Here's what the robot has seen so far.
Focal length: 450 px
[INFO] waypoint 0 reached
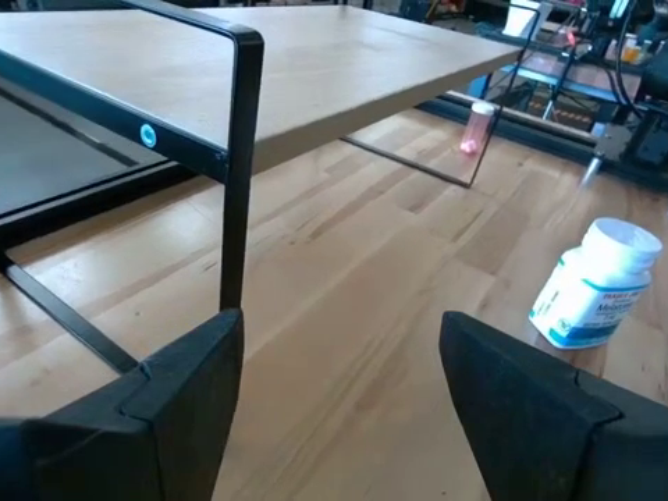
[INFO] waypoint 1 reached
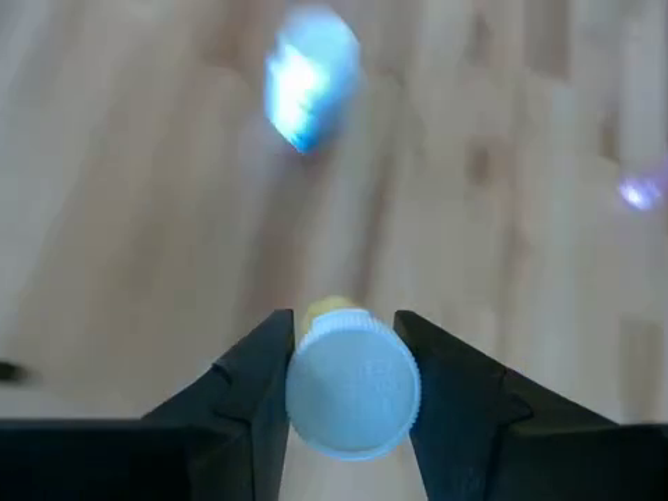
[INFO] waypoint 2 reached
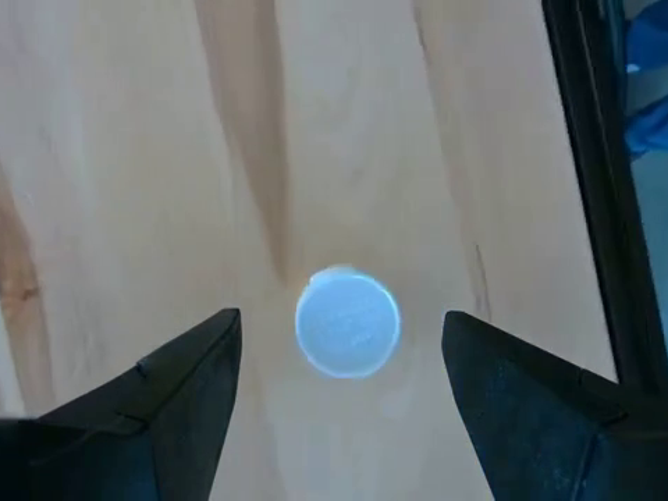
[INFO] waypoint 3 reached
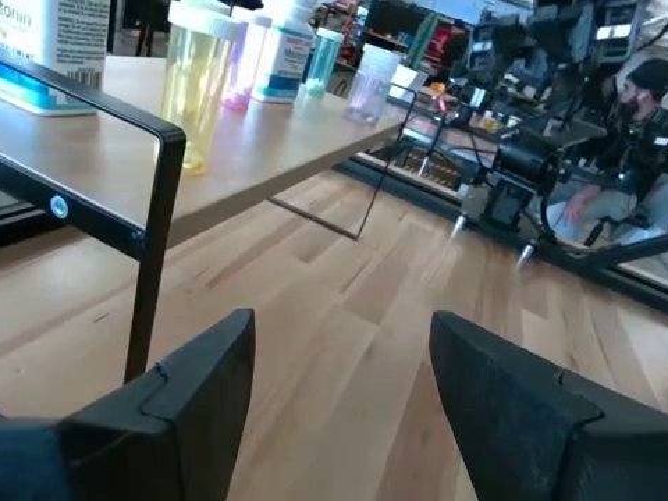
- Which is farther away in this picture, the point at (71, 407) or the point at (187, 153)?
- The point at (71, 407).
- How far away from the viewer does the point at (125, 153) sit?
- Depth: 18.1 centimetres.
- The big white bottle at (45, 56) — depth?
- Approximately 17.5 centimetres.
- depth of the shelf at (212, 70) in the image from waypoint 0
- Around 20.0 centimetres.
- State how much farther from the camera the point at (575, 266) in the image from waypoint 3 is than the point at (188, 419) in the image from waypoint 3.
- 62.4 centimetres farther.
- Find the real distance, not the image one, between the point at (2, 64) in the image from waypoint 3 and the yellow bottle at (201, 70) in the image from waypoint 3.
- Straight line: 8.0 centimetres.
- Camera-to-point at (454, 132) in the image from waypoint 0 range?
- I'd estimate 65.6 centimetres.
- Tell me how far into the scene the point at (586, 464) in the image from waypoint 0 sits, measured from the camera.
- That's 6.2 centimetres.
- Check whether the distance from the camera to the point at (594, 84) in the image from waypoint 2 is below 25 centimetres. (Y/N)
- Y
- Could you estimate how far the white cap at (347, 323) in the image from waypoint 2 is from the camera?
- Roughly 11.3 centimetres.
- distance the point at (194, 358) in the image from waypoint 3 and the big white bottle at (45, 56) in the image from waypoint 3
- Straight line: 16.6 centimetres.
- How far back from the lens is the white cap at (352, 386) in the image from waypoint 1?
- Close to 8.0 centimetres.
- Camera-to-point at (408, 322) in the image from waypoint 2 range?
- About 17.9 centimetres from the camera.
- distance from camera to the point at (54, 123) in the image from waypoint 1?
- Looks like 30.7 centimetres.
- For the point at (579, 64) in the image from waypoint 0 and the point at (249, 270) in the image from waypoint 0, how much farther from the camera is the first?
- Close to 117.8 centimetres.
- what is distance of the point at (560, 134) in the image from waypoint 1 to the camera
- About 37.0 centimetres.
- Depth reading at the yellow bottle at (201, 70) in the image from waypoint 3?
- That's 16.1 centimetres.
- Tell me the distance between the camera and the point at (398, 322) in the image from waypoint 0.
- That's 30.4 centimetres.
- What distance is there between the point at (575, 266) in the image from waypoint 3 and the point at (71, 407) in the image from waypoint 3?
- Just about 67.5 centimetres.
